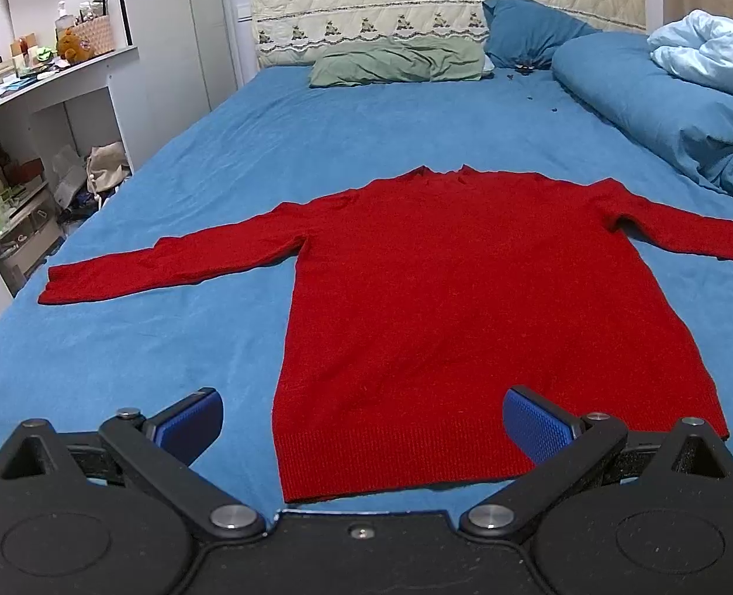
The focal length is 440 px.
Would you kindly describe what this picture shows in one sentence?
A red long-sleeved sweater is laid out flat on a bed with a blue cover, with pillows at the far end, a cluttered white desk to the left and a black gripper with blue pads in the foreground.
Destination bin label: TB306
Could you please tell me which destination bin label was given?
TB306
From this vantage point, how far off is the red sweater near (460, 308), in cm?
About 43.9 centimeters
Which of the spot at pixel (499, 240) and the spot at pixel (234, 440) is at the front, depth-wise?
The spot at pixel (234, 440)
Quick one: the spot at pixel (452, 139) or the spot at pixel (489, 226), which is farther out from the camera?
The spot at pixel (452, 139)
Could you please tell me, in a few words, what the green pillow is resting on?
On the blue bed
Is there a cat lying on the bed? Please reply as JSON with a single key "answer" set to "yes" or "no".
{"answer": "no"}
Find the depth of the blue bed near (145, 330). [cm]
About 45.9 centimeters
